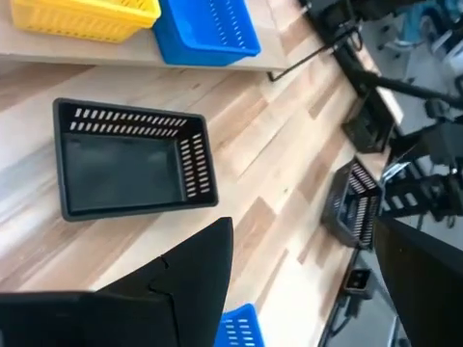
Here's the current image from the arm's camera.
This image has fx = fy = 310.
The approach-axis offset between the TCP and the yellow basket at (105,20) is twenty-one centimetres.
The side offset from the fingertips to the black basket at (133,153) works out to eighteen centimetres left.
To touch the blue basket at (204,30), the robot must shift its gripper eleven centimetres left, ten centimetres up and thirty-six centimetres forward.
Relative to where the gripper currently aims, the yellow basket at (105,20) lies sixteen centimetres left and nine centimetres up.
For the fingertips to be even with the black basket at (133,153), the arm must advance twenty-six centimetres.
